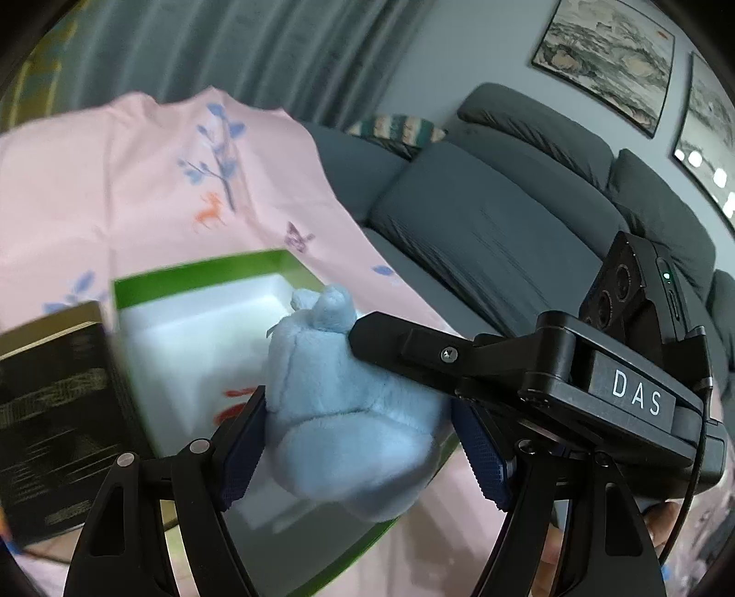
**From where this photo was taken, how far away is the spot at pixel column 320, row 106? In mm, please. Return JSON.**
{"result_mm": 931}

**distance camera the spot at pixel column 443, row 434
In mm, please. Return JSON.**
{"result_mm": 106}

**Of the spot at pixel column 335, row 76 and the spot at pixel column 432, row 339, which lies nearer to the camera? Return JSON.**
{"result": "spot at pixel column 432, row 339"}

**How big is the depth gap between the spot at pixel column 561, row 279 and the spot at pixel column 188, row 431? In mm, please. Return JSON.**
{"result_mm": 381}

**Please report the distance between the lens and the spot at pixel column 437, row 524. In mm, please. Return JSON.**
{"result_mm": 200}

